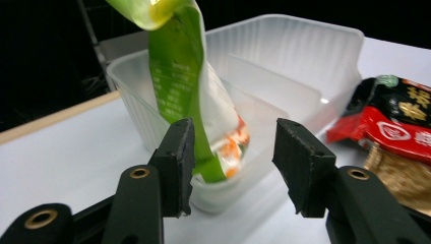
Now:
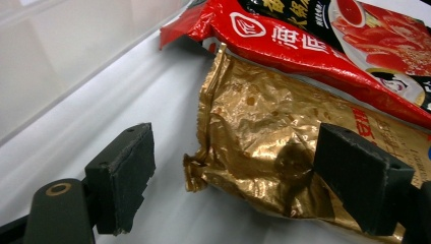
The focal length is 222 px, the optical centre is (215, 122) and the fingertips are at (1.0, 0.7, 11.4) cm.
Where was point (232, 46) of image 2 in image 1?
[381, 145]
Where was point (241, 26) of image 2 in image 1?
[387, 132]
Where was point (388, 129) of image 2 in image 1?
out of view
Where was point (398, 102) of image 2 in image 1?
out of view
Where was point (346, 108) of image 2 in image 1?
out of view
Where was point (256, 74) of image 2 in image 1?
[405, 165]
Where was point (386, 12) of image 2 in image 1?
out of view
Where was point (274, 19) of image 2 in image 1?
[416, 126]
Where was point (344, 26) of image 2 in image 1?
out of view
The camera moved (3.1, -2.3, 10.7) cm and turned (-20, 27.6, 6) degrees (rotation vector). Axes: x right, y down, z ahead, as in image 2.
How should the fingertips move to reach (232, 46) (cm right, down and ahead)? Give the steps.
In image 1: (381, 145)
Lens distortion: small, but the shift is too small to rely on once the turn is undone
Estimated depth ≈ 13.1 cm
Right of the camera = (x − centre x) × depth ÷ focal length = (232 − 215) × 13.1 ÷ 222 = 1.0 cm
Down from the camera = (y − centre y) × depth ÷ focal length = (46 − 122) × 13.1 ÷ 222 = -4.5 cm
From the fingertips = (right, down, depth) − fingertips = (1.0, -4.5, 13.1) − (1.0, 0.7, 11.4) = (0.0, -5.2, 1.7) cm
Between the fingers? no
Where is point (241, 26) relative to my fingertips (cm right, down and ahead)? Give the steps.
In image 1: (387, 132)
Lens distortion: small
Without the rotation = (387, 132) rotated by (20, -27.6, -6) degrees = (255, 47)
Disparity in y = 47 − 26 = 21 px
Pixels from centre = 47 − 122 = -75 px
Depth = (focal length × move down − pixels from centre × move ahead) ÷ disparity = (222 × (-2.3) − (-75) × 10.7) ÷ 21 = (-510.6 − (-802.5)) ÷ 21 = 291.9 ÷ 21 = 13.9 cm
Right of the camera = (x − centre x) × depth ÷ focal length = (241 − 215) × 13.9 ÷ 222 = 1.6 cm
Down from the camera = (y − centre y) × depth ÷ focal length = (26 − 122) × 13.9 ÷ 222 = -6.0 cm
From the fingertips = (right, down, depth) − fingertips = (1.6, -6.0, 13.9) − (1.0, 0.7, 11.4) = (0.6, -6.7, 2.5) cm
Between the fingers? no
